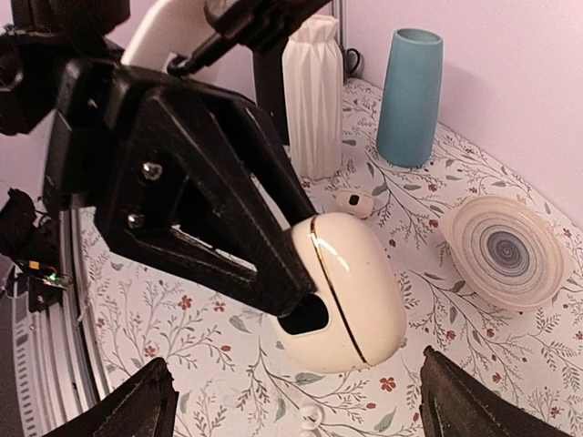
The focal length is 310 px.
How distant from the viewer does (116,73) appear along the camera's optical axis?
0.083m

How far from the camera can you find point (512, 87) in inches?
15.58

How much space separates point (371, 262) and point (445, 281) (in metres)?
0.319

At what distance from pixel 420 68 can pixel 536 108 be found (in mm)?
224

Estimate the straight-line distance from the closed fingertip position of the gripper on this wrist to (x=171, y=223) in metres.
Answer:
0.071

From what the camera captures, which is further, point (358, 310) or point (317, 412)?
point (317, 412)

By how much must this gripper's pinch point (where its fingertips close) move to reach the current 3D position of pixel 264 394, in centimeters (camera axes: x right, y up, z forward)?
(-3.0, -13.2, 19.1)

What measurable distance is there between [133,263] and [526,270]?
0.547 meters

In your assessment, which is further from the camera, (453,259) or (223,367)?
(453,259)

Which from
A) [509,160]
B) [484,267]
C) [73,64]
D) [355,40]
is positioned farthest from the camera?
[355,40]

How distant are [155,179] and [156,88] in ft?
0.098

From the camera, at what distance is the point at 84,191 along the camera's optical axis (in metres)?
0.097

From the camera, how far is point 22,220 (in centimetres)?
33.8

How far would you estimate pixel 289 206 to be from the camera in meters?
0.114

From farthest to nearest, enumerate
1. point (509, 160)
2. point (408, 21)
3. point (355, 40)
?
point (355, 40) → point (408, 21) → point (509, 160)

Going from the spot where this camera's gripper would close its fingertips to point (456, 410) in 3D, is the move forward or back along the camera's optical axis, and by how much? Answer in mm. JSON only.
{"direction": "back", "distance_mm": 25}

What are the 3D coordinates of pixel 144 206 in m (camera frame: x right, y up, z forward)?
(-0.051, 0.004, 0.099)

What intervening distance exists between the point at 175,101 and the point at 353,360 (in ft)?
0.318

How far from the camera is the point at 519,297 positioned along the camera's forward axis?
1.018 feet

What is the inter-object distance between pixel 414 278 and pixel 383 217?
0.103m

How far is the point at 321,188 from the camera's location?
47.4 centimetres

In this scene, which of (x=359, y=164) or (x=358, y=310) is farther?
(x=359, y=164)

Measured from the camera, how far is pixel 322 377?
29.3 centimetres

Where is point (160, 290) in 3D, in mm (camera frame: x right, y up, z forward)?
(-172, -97, 374)

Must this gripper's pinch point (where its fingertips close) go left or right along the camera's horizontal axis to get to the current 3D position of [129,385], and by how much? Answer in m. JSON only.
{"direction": "left", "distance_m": 0.047}

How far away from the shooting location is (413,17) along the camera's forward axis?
49.3cm

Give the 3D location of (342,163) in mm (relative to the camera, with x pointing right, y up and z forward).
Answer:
(82, 88, 508)
